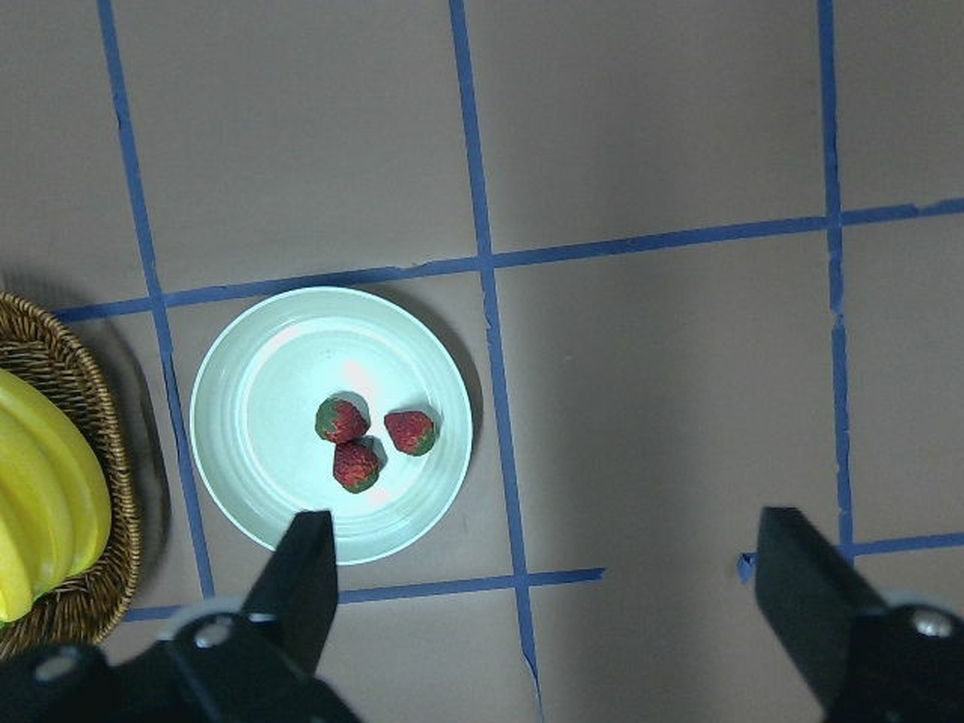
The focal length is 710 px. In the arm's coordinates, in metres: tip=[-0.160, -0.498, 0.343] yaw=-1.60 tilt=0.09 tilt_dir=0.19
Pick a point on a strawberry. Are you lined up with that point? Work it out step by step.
Strawberry: at (413, 433)
Where the gripper would land: (531, 356)
Offset right in the image ≈ -0.081 m
Offset up in the image ≈ -0.048 m
Image right, in the arm's axes = (cos(yaw), sin(yaw)) = (cos(-1.60), sin(-1.60)) = (-0.029, -1.000)
Image up, in the arm's axes = (-sin(yaw), cos(yaw)) = (1.000, -0.029)
Move = offset right × image right + offset up × image up = -0.081 × (-0.029, -1.000) + (-0.048) × (1.000, -0.029) = (-0.046, 0.082) m
New position = tip + move = (-0.160, -0.498) + (-0.046, 0.082) = (-0.206, -0.416) m
Length of the move = √((-0.046)² + 0.082²) = 0.094 m
Lined up (within 0.02 m)? 0.094 ≥ 0.02, so no
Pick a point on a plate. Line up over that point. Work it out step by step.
Plate: at (309, 345)
Where the gripper would land: (531, 356)
Offset right in the image ≈ -0.156 m
Offset up in the image ≈ 0.009 m
Image right, in the arm's axes = (cos(yaw), sin(yaw)) = (cos(-1.60), sin(-1.60)) = (-0.029, -1.000)
Image up, in the arm's axes = (-sin(yaw), cos(yaw)) = (1.000, -0.029)
Move = offset right × image right + offset up × image up = -0.156 × (-0.029, -1.000) + 0.009 × (1.000, -0.029) = (0.014, 0.156) m
New position = tip + move = (-0.160, -0.498) + (0.014, 0.156) = (-0.146, -0.342) m
Length of the move = √(0.014² + 0.156²) = 0.157 m
Lined up already (within 0.02 m)? 0.157 ≥ 0.02, so no
